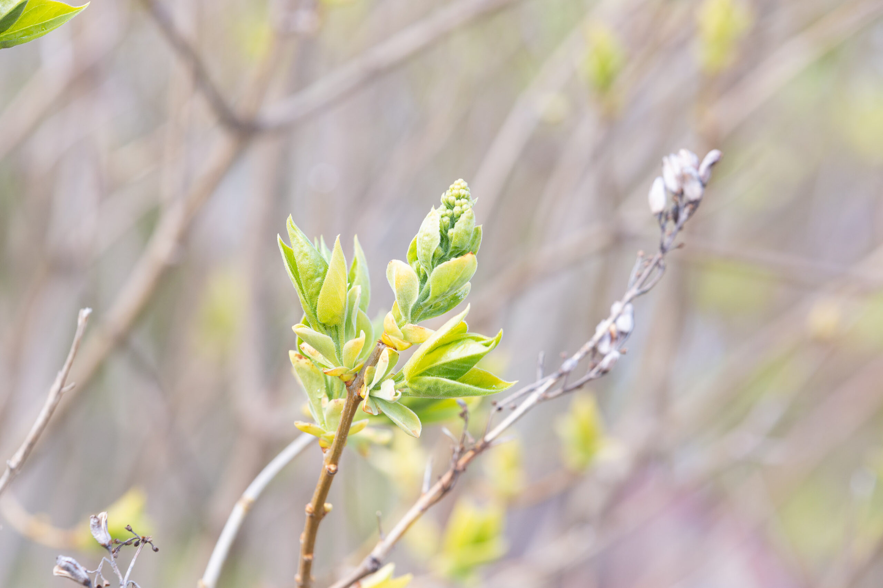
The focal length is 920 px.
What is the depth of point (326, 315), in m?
0.24
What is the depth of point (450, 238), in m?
0.24
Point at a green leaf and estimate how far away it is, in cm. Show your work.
Pixel: (457, 386)
Endpoints: (408, 387), (514, 382)
Size in pixels = √((514 − 408)² + (387 − 382)²) = 106 px
Actual size ≈ 2.8 cm
Depth = focal length × actual size ÷ size in pixels = 920 × 2.8 ÷ 106 = 24.3 cm
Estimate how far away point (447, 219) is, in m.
0.24
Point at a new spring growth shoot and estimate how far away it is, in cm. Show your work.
Pixel: (412, 306)
Endpoints: (300, 428), (475, 200)
Size in pixels = √((475 − 300)² + (428 − 200)²) = 287 px
Actual size ≈ 7.6 cm
Depth = focal length × actual size ÷ size in pixels = 920 × 7.6 ÷ 287 = 24.4 cm
